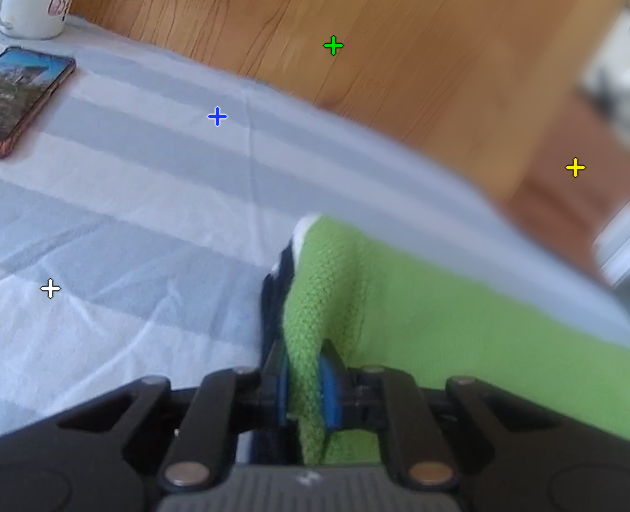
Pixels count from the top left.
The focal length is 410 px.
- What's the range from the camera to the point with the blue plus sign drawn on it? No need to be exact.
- 35 cm.
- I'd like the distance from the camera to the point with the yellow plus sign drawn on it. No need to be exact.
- 62 cm.
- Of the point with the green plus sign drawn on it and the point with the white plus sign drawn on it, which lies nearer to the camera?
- The point with the white plus sign drawn on it.
